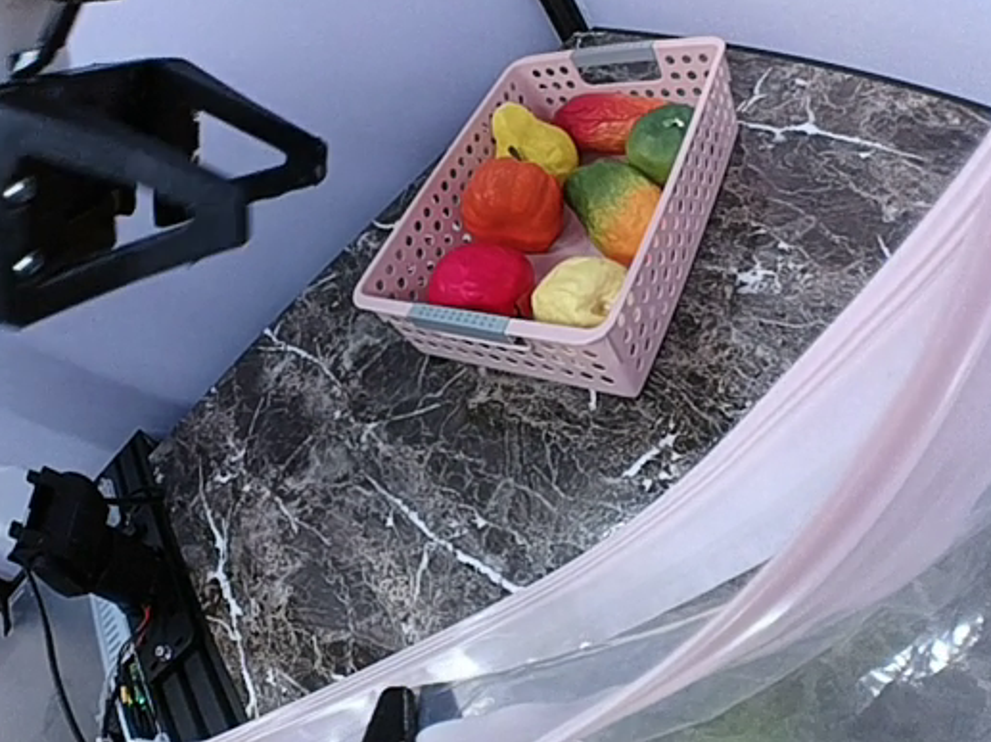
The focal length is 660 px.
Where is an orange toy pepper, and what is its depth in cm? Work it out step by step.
Location: (512, 196)
Endpoints: (464, 190), (562, 216)
Apparent span = √((562 − 464)² + (216 − 190)²) = 101 px
Physical span ≈ 7.6 cm
Depth = focal length × physical span / apparent span = 660 × 7.6 / 101 = 49.7 cm
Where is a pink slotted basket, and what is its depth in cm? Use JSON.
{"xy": [610, 357], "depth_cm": 36.0}
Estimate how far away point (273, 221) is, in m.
0.681
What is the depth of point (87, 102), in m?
0.169
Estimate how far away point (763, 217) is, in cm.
41.5
